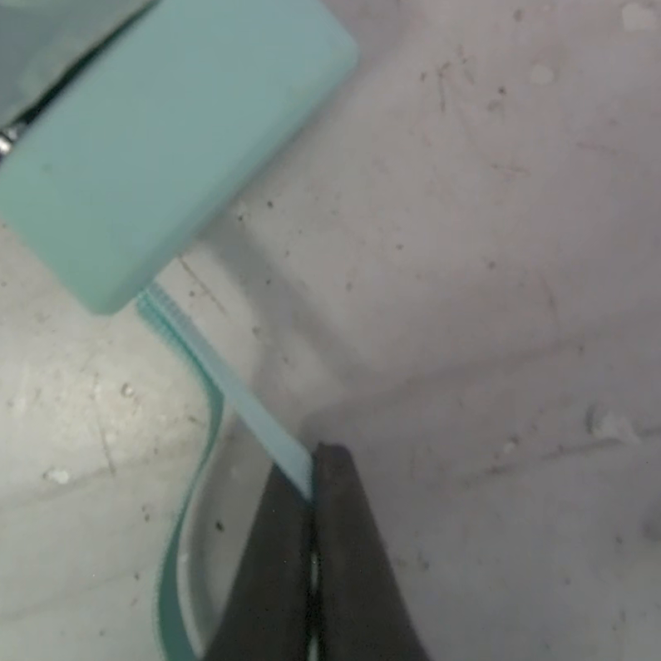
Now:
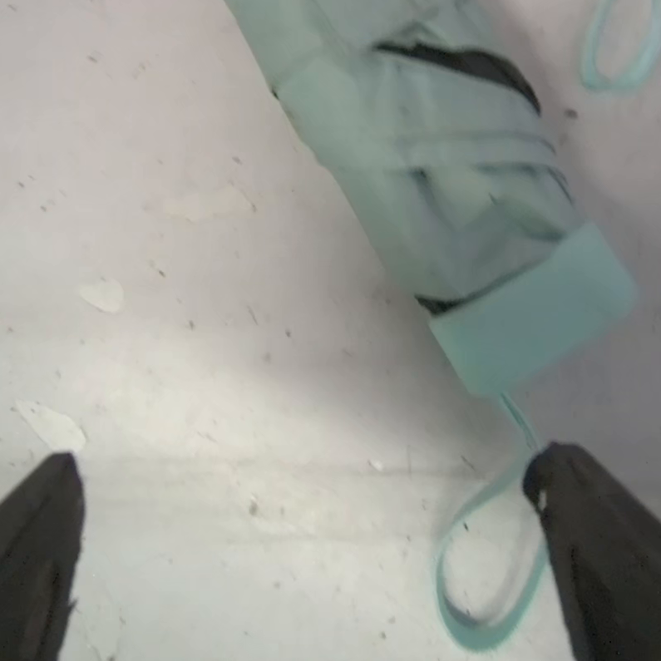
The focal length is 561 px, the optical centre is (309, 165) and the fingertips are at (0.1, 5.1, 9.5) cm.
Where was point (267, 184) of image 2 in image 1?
out of view
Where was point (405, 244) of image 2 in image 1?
out of view
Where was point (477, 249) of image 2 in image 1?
[43, 36]
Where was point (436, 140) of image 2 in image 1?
out of view
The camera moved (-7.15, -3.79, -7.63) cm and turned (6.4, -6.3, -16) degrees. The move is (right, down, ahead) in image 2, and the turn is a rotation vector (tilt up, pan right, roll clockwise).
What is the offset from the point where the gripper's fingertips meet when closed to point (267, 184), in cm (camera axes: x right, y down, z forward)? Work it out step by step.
Match in image 1: out of view, so can't triangulate
Depth by eye ≈ 19.9 cm
Right of the camera = (x - centre x) × depth / focal length = (267 - 309) × 19.9 / 561 = -1.5 cm
Down from the camera = (y - centre y) × depth / focal length = (184 - 165) × 19.9 / 561 = 0.7 cm
From the fingertips = (right, down, depth) - fingertips = (-1.5, 0.7, 19.9) - (0.1, 5.1, 9.5) = (-1.6, -4.4, 10.4) cm
Would closing now pinch that exact spot? no
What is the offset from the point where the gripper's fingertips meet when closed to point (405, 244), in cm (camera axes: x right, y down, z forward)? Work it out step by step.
Match in image 1: out of view, so can't triangulate
Depth by eye ≈ 16.0 cm
Right of the camera ≈ 2.7 cm
Down from the camera ≈ 2.1 cm
From the fingertips = (right, down, depth) - fingertips = (2.7, 2.1, 16.0) - (0.1, 5.1, 9.5) = (2.6, -3.0, 6.5) cm
Would closing now pinch that exact spot? no
